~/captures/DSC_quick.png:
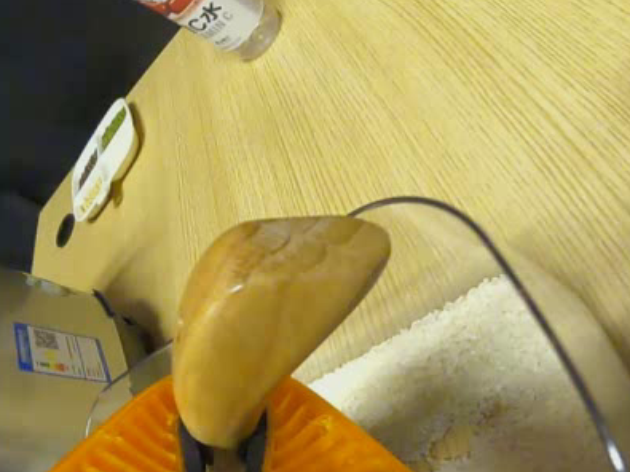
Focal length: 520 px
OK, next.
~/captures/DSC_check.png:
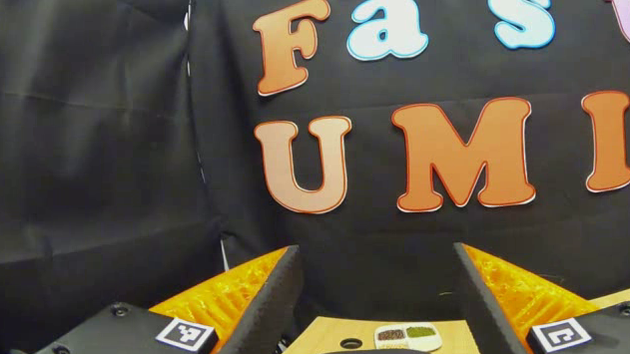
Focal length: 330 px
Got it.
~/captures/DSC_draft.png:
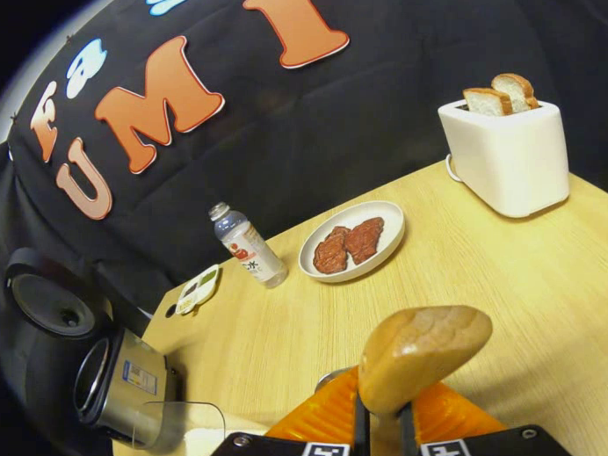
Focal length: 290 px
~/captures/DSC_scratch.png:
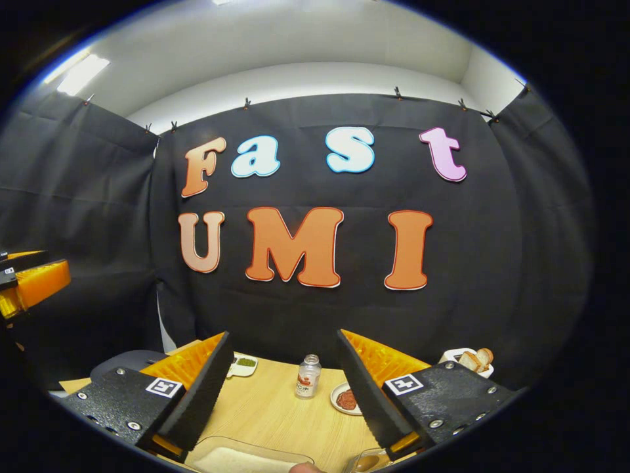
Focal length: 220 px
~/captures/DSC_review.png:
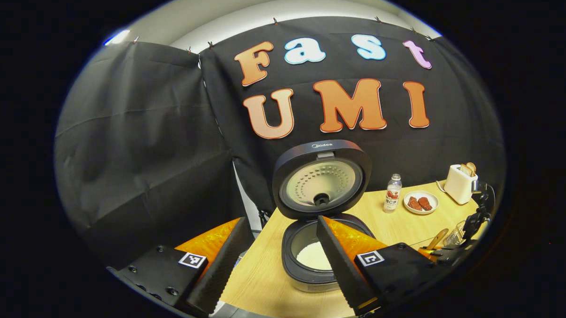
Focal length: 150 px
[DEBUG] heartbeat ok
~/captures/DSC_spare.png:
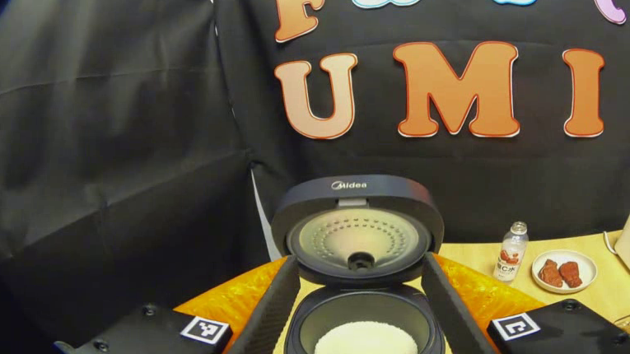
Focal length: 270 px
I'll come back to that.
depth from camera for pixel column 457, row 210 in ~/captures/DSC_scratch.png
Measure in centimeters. 65.7 centimeters
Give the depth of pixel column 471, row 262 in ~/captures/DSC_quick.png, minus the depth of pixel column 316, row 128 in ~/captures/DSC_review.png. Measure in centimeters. -58.2 centimeters
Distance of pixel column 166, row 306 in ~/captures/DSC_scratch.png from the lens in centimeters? 86.1 centimeters
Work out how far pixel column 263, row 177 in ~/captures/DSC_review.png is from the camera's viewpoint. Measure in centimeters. 119.6 centimeters
